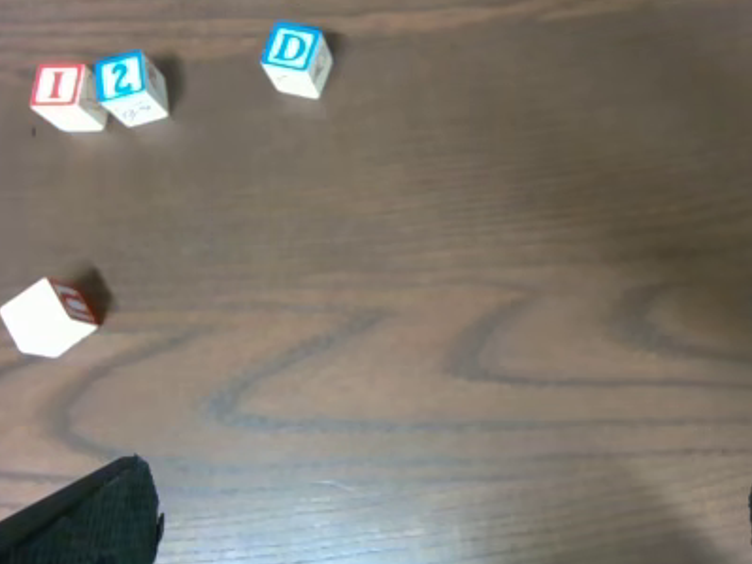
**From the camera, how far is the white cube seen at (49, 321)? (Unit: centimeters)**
Roughly 33.5 cm from the viewpoint.

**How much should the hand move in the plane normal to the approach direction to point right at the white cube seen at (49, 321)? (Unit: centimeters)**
In the tool frame, pointing the fingers straight at the white cube seen at (49, 321) calls for a shift of 22.0 cm to the left and 8.9 cm down.

